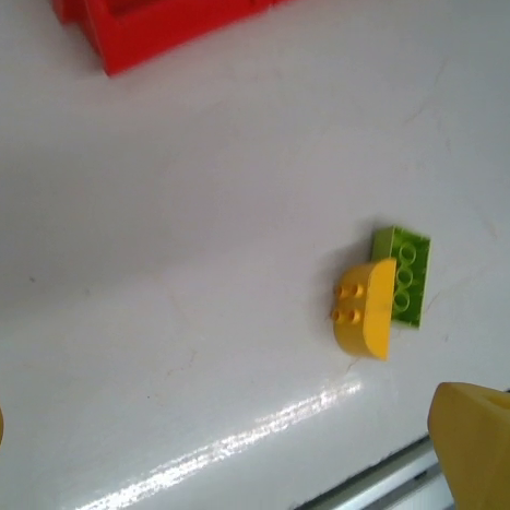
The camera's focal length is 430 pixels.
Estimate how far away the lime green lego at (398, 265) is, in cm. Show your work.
Real size ≈ 5.9 cm
Edge pixels: (392, 317), (403, 229)
Size in pixels = sqrt((403 - 392)^2 + (317 - 229)^2) = 89 px
Distance from the camera = focal length * real size / size in pixels = 430 * 5.9 / 89 = 28.5 cm
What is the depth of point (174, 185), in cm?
26.7
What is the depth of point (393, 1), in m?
0.344
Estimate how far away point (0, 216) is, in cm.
23.5
